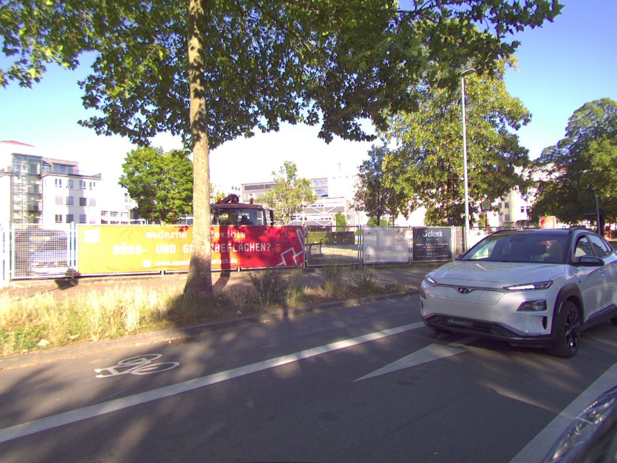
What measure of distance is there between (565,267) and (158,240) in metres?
10.6

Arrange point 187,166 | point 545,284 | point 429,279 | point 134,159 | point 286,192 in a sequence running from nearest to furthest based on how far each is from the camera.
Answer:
1. point 545,284
2. point 429,279
3. point 134,159
4. point 187,166
5. point 286,192

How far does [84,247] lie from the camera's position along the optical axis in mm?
10970

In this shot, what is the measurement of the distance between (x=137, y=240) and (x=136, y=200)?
2143cm

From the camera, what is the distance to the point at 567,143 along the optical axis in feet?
144

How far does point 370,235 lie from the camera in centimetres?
1579

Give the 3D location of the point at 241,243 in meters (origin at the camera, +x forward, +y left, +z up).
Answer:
(13.19, 2.35, -0.39)

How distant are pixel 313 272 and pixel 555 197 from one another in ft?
157

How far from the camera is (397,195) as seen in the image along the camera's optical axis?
2338 cm

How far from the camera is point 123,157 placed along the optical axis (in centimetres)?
3060

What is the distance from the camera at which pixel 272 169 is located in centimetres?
3672

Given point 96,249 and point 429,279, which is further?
point 96,249

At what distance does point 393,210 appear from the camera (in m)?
25.3

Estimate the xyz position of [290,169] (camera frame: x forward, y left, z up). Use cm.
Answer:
(3575, 169, 563)

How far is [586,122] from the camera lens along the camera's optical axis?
42163mm

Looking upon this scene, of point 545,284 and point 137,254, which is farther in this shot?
point 137,254

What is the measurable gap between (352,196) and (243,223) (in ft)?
67.0

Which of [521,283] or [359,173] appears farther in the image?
[359,173]

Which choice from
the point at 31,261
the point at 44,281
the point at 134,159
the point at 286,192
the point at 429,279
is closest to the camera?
the point at 429,279

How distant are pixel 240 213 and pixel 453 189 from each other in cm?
1343

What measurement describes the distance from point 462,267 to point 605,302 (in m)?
2.08

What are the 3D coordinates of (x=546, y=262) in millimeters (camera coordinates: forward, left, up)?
(5147, -3032, -378)

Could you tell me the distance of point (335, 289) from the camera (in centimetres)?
916
